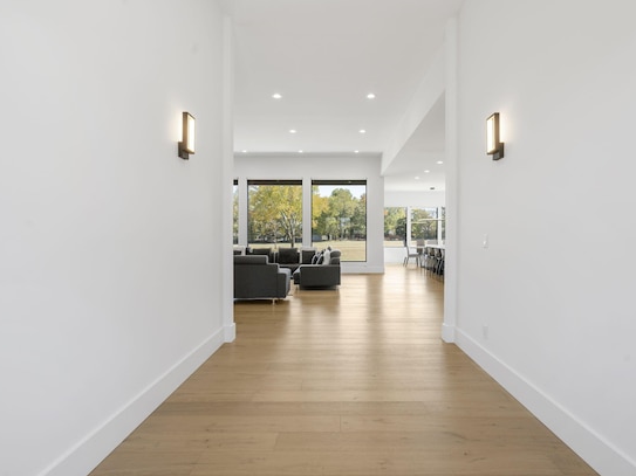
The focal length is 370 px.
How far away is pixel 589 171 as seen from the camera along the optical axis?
177 centimetres

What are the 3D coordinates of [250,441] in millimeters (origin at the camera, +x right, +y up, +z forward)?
(-368, -1120, 2040)

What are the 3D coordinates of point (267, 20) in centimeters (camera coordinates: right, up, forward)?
(-52, 231, 394)

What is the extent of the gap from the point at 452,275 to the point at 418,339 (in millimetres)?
795

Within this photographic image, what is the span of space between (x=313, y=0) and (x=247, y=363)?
3474 millimetres

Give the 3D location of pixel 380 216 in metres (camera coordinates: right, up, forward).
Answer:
(1.86, 0.62, 10.77)

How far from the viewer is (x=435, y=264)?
10.6 meters

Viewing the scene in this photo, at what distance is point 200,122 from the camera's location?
3304 millimetres

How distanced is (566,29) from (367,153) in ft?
28.5

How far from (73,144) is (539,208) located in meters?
2.55

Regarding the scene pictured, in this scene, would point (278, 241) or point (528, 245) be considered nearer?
point (528, 245)

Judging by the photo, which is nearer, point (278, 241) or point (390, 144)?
point (390, 144)

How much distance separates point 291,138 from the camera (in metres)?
8.77

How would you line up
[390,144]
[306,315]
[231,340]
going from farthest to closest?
[390,144] > [306,315] > [231,340]

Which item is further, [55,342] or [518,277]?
[518,277]

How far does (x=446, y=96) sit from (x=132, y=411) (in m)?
3.95

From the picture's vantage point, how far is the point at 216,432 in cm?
215

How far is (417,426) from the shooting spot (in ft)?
7.01

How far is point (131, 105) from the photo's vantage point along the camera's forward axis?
85.9 inches

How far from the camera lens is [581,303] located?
72.0 inches

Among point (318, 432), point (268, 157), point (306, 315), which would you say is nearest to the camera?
point (318, 432)

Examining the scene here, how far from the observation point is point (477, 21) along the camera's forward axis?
3254 millimetres

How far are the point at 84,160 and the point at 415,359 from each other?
9.48 ft
